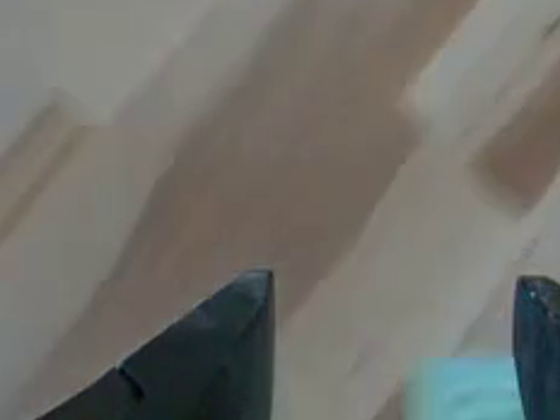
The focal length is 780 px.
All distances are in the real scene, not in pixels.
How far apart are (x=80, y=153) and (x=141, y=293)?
0.032m

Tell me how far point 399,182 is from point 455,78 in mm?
28

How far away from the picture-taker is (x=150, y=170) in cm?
16.5

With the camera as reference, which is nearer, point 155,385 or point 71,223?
point 155,385

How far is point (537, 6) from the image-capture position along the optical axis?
183 millimetres

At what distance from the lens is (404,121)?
178 millimetres

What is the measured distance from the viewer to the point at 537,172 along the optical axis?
0.615 ft

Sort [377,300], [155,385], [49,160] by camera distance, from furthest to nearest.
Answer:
[377,300] > [49,160] > [155,385]

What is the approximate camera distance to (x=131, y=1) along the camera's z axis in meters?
0.160

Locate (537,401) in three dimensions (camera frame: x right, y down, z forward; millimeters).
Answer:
(32, 24, 96)

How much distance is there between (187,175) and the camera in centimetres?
16.7

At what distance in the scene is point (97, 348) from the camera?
166 mm

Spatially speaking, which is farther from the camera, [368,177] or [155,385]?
[368,177]

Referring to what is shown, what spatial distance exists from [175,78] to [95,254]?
4.0cm

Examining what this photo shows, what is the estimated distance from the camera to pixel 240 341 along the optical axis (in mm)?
84

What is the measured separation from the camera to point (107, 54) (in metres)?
0.160

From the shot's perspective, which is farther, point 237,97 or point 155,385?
point 237,97

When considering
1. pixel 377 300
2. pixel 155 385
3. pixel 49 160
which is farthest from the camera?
pixel 377 300

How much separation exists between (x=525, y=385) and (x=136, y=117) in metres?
0.097

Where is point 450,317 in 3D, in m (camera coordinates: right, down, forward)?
(0.041, 0.026, 0.185)

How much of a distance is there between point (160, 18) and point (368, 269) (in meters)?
0.072

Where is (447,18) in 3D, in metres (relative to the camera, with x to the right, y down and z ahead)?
(0.039, -0.045, 0.178)

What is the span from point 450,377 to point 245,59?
89 millimetres
